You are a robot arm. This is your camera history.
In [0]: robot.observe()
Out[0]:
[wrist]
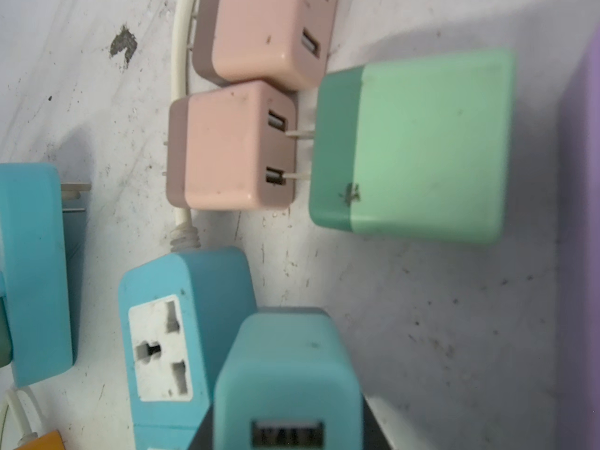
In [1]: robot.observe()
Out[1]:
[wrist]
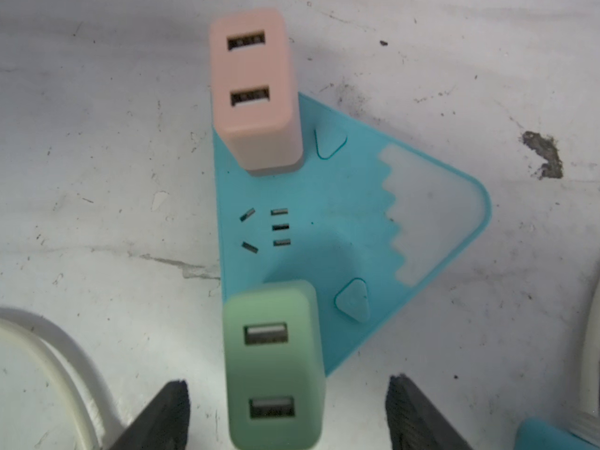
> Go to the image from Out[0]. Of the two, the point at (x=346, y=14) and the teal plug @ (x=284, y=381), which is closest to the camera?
the teal plug @ (x=284, y=381)
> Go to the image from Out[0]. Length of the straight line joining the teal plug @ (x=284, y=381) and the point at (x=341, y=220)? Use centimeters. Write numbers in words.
four centimetres
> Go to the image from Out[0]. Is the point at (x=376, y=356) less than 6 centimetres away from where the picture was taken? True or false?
false
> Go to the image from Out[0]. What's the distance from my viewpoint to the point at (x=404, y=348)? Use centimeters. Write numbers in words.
ten centimetres
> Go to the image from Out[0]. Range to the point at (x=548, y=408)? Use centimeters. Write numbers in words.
eight centimetres
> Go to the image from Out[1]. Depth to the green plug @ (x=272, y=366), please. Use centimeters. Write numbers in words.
nine centimetres
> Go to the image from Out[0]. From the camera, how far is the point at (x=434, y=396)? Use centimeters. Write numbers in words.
ten centimetres
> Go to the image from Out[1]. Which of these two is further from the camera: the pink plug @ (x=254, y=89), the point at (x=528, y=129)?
the point at (x=528, y=129)
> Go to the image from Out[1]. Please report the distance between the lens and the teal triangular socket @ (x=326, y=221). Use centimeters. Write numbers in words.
fourteen centimetres
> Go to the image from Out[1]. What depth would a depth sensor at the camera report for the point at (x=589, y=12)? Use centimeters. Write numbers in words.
twenty-two centimetres
